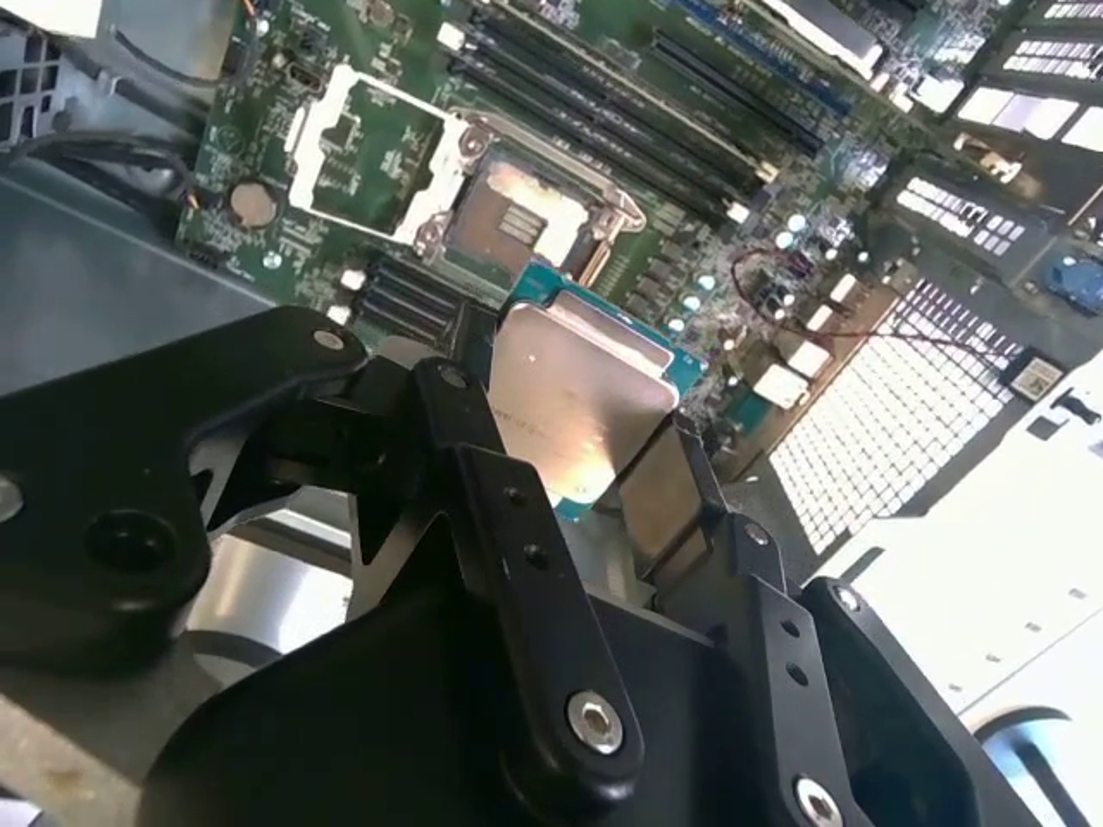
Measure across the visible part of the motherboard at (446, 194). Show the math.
Physical size ≈ 31.8 cm
Edge pixels: (200, 194), (878, 194)
Apparent size = 878 - 200 = 678 px
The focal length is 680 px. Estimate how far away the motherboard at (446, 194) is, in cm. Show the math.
Distance from the camera = focal length * physical size / apparent size = 680 * 31.8 / 678 = 31.9 cm
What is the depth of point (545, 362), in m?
0.139
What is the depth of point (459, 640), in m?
0.075
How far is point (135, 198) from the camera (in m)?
0.332
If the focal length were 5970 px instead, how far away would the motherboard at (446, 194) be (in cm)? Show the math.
Distance from the camera = focal length * physical size / apparent size = 5970 * 31.8 / 678 = 280.0 cm
